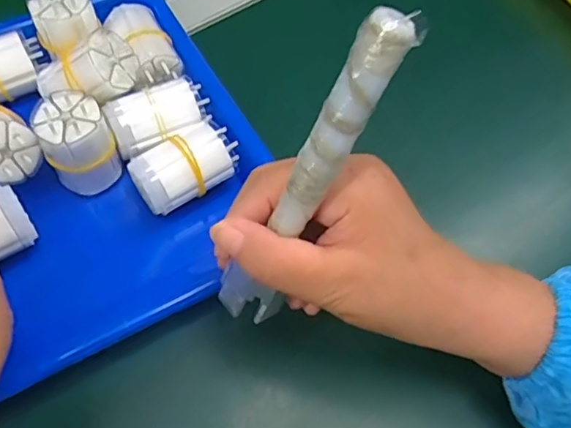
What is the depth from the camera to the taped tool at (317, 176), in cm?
22.6
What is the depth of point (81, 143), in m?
0.329
